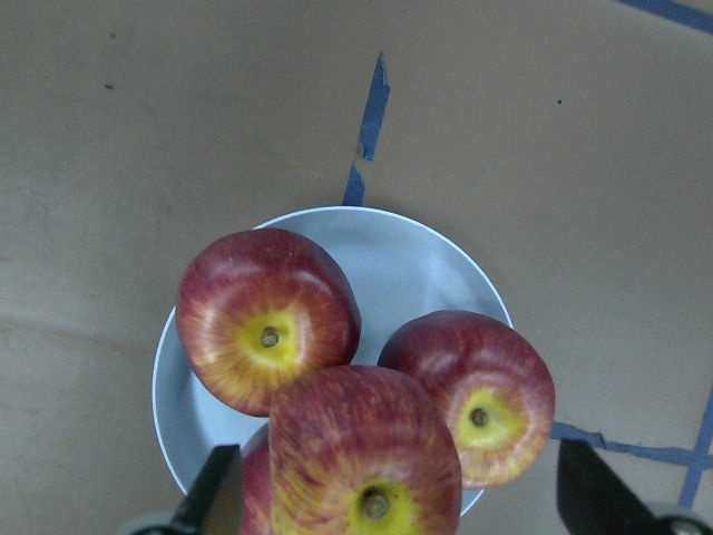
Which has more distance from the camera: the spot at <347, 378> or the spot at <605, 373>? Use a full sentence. In terms of distance to the camera, between the spot at <605, 373> and the spot at <347, 378> the larger belongs to the spot at <605, 373>.
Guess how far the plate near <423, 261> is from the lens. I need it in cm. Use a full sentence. The estimated depth of the plate near <423, 261> from the camera is 27 cm.
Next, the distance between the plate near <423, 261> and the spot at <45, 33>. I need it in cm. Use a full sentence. The vector from the plate near <423, 261> to the spot at <45, 33> has a length of 21 cm.
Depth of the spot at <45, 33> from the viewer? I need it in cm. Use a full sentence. From where the picture was taken, the spot at <45, 33> is about 24 cm away.
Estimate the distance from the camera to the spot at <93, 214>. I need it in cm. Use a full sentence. From the viewpoint of this photo, the spot at <93, 214> is 25 cm away.
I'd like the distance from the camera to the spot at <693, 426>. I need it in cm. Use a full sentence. Relative to the camera, the spot at <693, 426> sits at a depth of 30 cm.
